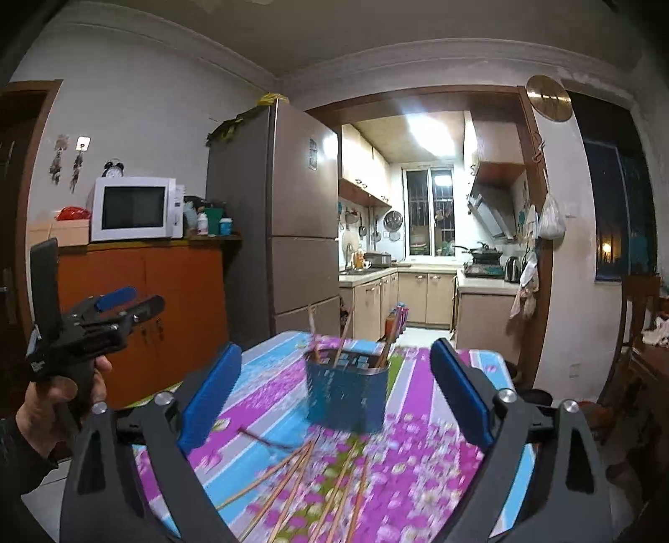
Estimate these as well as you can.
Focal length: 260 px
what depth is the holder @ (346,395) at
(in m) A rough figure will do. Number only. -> 0.39
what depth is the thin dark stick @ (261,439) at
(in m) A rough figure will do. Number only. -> 0.37
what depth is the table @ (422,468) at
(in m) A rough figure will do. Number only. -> 0.29
